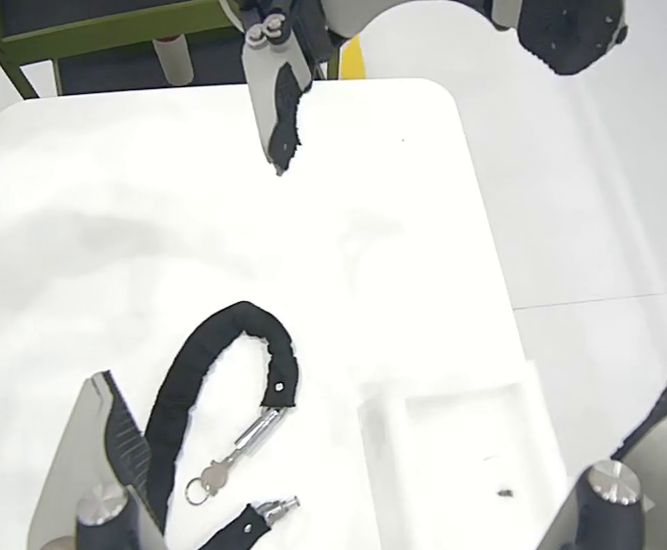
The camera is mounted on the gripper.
[request] How long would a straight line from the point at (327, 406) to the small silver key located at (215, 471) be? Give it in inches. Round it. Tell me briefly.
[reply] Roughly 5 inches in a straight line.
[request] What is the depth value of the small silver key located at (215, 471)? Give it in inches. Round it. Tell me briefly.
[reply] 18 inches from the camera.
[request] From this vantage point, how far off is the point at (356, 515)? Give it in inches. Round it. Tell me briefly.
[reply] Around 17 inches.
